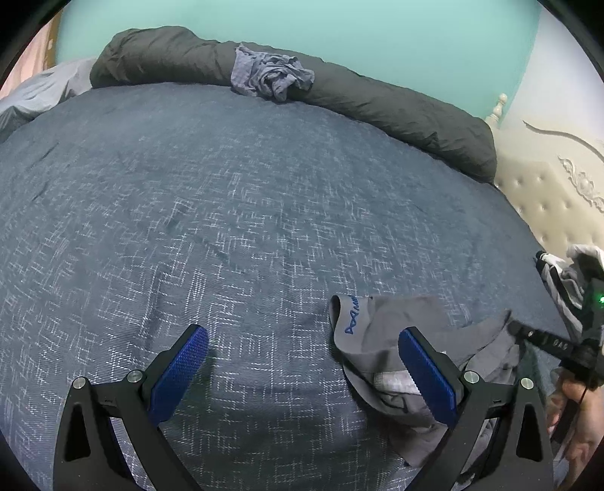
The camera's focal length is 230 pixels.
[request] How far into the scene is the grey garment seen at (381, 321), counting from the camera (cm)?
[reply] Maybe 17cm.
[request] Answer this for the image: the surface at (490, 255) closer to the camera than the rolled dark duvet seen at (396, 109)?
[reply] yep
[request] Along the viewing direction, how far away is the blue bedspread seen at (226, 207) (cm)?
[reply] The blue bedspread seen at (226, 207) sits about 21cm away.
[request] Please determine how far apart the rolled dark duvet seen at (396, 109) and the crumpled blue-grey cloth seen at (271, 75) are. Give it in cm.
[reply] I'd say 45cm.
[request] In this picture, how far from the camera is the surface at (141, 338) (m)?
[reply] The surface at (141, 338) sits about 0.11m away.
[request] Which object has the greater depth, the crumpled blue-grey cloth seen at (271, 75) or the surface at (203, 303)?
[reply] I think the crumpled blue-grey cloth seen at (271, 75).
